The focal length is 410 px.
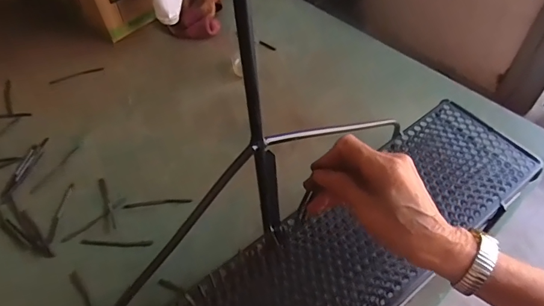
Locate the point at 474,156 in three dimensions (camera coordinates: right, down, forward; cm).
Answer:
(25.2, 0.5, 51.4)

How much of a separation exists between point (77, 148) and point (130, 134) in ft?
0.277

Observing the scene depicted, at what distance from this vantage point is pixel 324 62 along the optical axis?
736mm

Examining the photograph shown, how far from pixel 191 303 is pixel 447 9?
164.9 centimetres

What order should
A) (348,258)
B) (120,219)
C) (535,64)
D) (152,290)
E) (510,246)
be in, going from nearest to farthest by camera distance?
1. (348,258)
2. (152,290)
3. (120,219)
4. (510,246)
5. (535,64)

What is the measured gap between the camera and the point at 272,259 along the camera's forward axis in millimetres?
441

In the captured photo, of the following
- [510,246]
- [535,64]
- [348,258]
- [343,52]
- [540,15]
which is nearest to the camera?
[348,258]

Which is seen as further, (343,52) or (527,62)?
(527,62)

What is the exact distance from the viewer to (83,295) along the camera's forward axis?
518 mm

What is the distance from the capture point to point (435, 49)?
1.834m

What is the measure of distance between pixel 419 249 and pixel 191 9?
66.4cm

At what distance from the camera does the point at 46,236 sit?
1.863ft

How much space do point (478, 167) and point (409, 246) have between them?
0.713 feet

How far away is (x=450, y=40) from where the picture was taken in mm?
1740

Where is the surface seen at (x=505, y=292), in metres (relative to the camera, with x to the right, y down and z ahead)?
(0.188, 0.113, 0.334)

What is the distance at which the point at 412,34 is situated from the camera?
185.1 cm

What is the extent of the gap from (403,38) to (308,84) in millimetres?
1372

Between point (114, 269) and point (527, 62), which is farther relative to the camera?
point (527, 62)

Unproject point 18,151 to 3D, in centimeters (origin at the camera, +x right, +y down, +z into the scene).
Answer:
(-40.0, -0.2, 65.3)

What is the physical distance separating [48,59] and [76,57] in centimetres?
5.5

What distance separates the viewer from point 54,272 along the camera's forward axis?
0.535 m

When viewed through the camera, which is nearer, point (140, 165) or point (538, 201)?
point (140, 165)

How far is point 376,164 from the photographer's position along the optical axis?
34.5 cm
